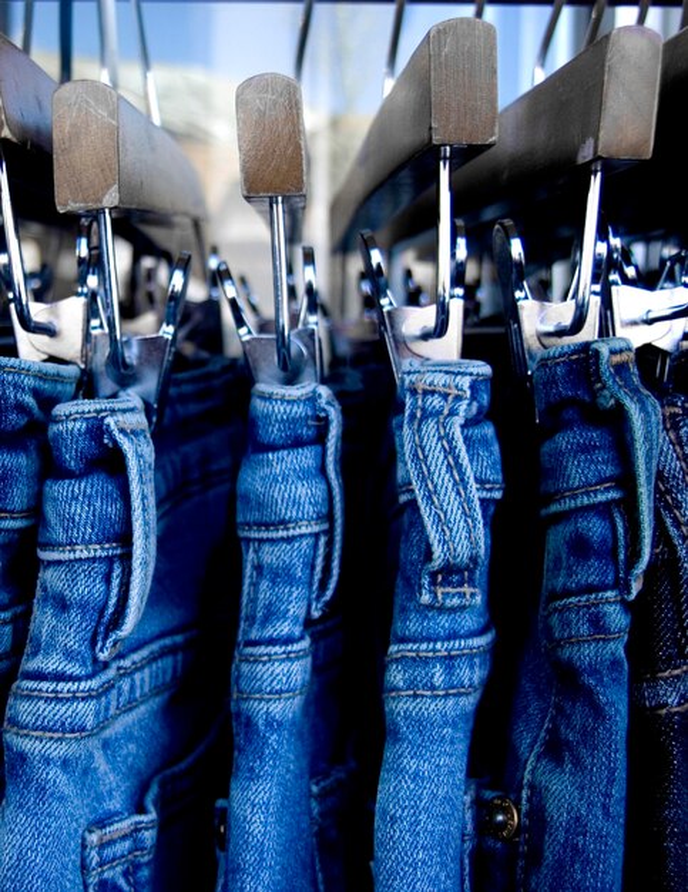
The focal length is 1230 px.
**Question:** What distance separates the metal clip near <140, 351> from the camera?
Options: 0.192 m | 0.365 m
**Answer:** 0.365 m

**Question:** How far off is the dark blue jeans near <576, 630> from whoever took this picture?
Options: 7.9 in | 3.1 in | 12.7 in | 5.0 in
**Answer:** 12.7 in

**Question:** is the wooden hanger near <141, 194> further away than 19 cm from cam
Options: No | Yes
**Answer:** Yes

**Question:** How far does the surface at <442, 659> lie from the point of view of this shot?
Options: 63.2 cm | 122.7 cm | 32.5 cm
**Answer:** 32.5 cm

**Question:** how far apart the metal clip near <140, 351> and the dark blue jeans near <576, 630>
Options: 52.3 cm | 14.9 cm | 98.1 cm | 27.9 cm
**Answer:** 14.9 cm

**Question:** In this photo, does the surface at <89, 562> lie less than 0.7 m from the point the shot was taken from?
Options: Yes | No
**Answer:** Yes

